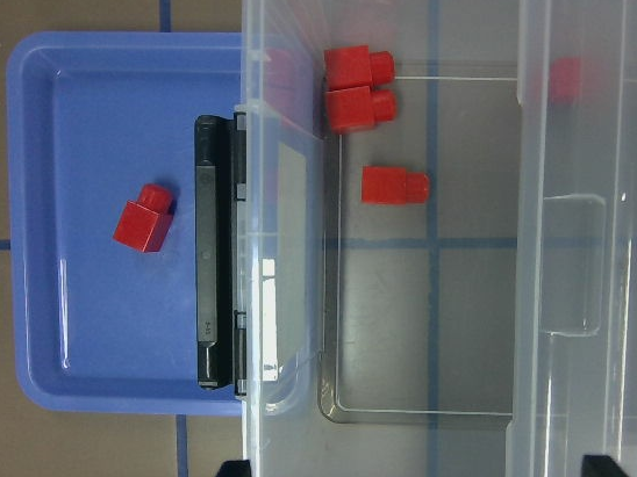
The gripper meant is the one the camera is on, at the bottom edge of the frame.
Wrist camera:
**How would you describe where the small bright red plastic block at pixel (351, 67) is, relative to the fingers, on all three gripper axes in cm? Answer in a sentence.**
Head 3.1 cm left, 19.5 cm up and 30.6 cm forward.

